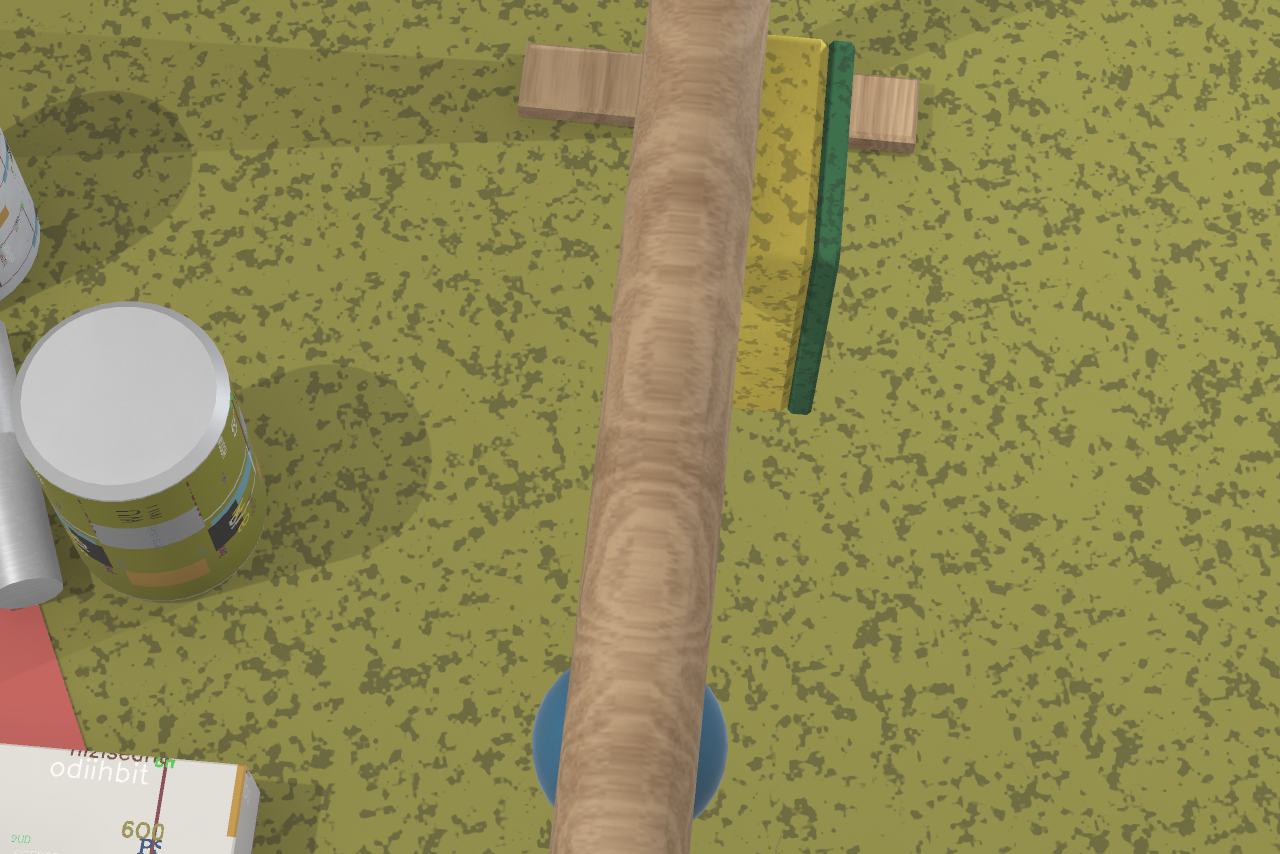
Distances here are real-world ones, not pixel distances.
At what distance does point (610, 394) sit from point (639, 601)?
0.049m

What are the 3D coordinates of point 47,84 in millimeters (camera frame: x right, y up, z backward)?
(-241, 139, -1028)

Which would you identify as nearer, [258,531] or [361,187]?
[258,531]

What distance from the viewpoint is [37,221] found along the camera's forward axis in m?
0.989

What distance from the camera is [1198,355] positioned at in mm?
987

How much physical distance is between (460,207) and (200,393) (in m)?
0.188

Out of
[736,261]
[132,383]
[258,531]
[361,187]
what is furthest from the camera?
[361,187]

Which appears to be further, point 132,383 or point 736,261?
point 132,383

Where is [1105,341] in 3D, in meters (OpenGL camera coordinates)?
(0.182, 0.033, -0.989)

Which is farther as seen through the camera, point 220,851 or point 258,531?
point 258,531

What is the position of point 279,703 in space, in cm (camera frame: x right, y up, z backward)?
(-13.2, -10.1, -92.7)

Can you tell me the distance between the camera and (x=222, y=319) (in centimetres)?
98.8

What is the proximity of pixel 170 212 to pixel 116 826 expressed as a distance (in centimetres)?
26.2

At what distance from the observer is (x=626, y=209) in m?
0.553

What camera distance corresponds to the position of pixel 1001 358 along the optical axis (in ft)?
3.233

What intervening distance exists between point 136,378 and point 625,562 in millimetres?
388

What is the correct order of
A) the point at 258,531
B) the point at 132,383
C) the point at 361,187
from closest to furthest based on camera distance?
the point at 132,383, the point at 258,531, the point at 361,187

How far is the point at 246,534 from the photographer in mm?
929

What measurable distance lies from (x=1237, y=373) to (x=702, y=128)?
0.490 metres

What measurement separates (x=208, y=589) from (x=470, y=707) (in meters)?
0.107

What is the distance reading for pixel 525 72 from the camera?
102.0cm

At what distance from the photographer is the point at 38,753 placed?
2.874 ft

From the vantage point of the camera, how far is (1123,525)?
959 millimetres
